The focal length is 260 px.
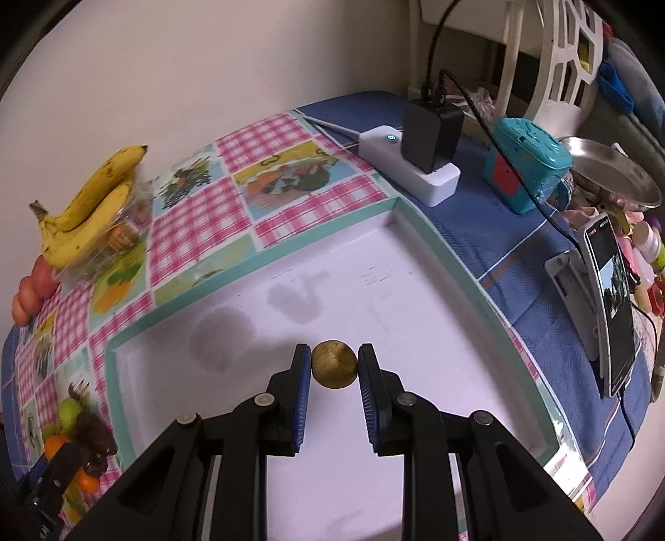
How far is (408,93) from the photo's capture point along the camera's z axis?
0.388 m

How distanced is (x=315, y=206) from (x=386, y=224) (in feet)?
0.221

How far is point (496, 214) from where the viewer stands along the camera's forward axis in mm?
214

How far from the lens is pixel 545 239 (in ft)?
0.645

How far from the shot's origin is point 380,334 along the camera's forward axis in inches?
6.79

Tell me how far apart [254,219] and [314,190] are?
0.064 m

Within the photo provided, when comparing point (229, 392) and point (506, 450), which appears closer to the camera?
point (506, 450)

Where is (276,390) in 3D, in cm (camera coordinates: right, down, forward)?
(-2.0, 3.7, 8.4)

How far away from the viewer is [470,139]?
0.288 meters

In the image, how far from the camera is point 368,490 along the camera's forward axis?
12.5cm

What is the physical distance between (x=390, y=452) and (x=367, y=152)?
0.913 ft

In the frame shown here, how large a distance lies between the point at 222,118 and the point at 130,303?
310 mm

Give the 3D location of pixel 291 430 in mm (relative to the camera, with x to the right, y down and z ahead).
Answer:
(-12, 43, 66)

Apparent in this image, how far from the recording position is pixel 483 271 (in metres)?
0.188

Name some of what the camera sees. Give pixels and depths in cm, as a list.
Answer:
- small brown-yellow round fruit (335, 364): 11.0 cm
- white power strip (416, 167): 21.8 cm

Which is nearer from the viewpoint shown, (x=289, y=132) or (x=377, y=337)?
(x=377, y=337)

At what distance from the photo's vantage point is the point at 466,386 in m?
0.148

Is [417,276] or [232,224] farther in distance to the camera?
[232,224]
